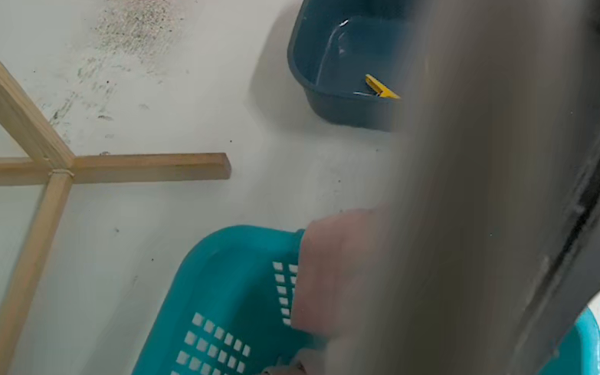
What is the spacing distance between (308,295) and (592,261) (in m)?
0.265

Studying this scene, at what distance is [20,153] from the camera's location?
21.85 inches

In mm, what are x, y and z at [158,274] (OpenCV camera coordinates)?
(-104, 62, 479)

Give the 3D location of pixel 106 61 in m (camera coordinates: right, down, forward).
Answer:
(-0.186, -0.124, 0.596)

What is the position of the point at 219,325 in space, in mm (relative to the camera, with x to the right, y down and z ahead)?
(-46, 82, 381)

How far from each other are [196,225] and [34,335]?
0.127 meters

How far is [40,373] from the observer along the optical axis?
0.462 m

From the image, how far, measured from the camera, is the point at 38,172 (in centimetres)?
52.5

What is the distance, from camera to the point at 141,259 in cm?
48.8

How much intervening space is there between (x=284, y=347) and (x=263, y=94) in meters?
0.234

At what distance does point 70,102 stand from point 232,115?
0.502ft

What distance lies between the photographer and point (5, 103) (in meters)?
0.447

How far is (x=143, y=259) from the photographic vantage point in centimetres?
48.7

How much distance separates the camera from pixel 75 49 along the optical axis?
2.006 feet

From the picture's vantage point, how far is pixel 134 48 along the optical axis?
1.970 ft

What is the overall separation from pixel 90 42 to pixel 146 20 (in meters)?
0.057

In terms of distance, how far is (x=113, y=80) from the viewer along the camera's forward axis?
23.01 inches
